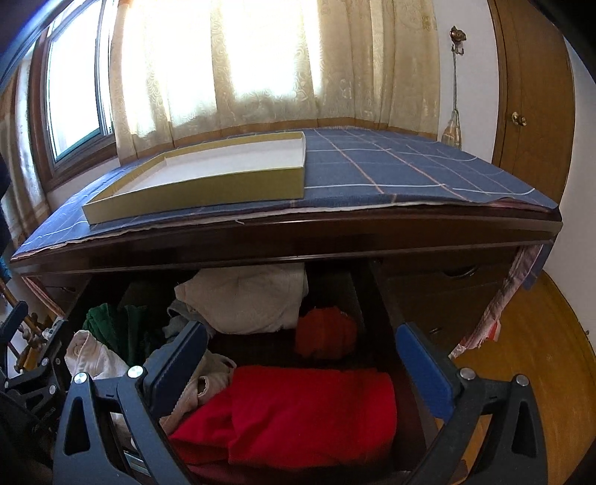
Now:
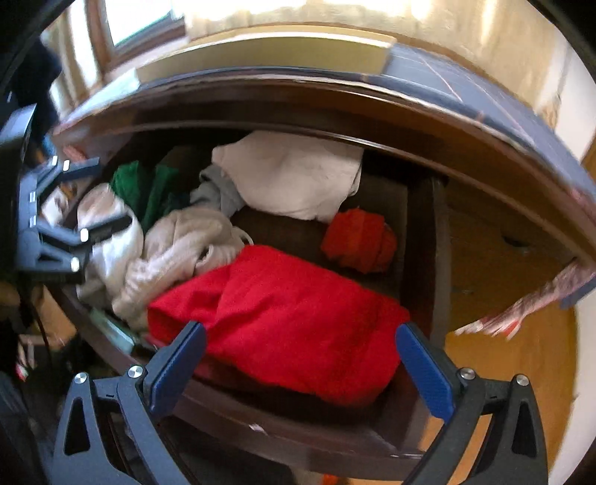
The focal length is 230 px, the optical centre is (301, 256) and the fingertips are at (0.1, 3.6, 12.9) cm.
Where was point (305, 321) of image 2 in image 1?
[309, 412]
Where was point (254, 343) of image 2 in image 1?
[275, 442]
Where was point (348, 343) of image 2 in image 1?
[349, 416]
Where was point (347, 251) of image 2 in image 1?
[318, 346]
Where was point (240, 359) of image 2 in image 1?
[268, 459]
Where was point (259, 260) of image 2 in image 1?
[250, 378]
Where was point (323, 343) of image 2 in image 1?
[329, 423]
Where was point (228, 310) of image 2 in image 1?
[244, 425]
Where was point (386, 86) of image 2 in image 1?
[312, 205]
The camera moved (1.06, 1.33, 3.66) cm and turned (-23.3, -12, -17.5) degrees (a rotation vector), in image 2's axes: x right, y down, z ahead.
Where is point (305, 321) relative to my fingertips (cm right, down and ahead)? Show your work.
In image 1: (309, 412)
Lens distortion: too large to triangulate
Depth ≈ 14.0 cm
Right of the camera ≈ 0.3 cm
Down from the camera ≈ 4.1 cm
Offset = (right, down, depth) - fingertips = (0.3, 4.1, 14.0) - (0.1, 3.6, 12.9) = (0.2, 0.5, 1.1) cm
If I closed now, would that point be between the fingertips? maybe
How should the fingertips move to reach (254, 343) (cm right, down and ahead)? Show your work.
In image 1: (275, 442)
Lens distortion: too large to triangulate
Depth ≈ 13.0 cm
Right of the camera ≈ -2.8 cm
Down from the camera ≈ 5.2 cm
Offset = (right, down, depth) - fingertips = (-2.8, 5.2, 13.0) - (0.1, 3.6, 12.9) = (-2.9, 1.6, 0.1) cm
If I closed now, would that point be between the fingertips? maybe
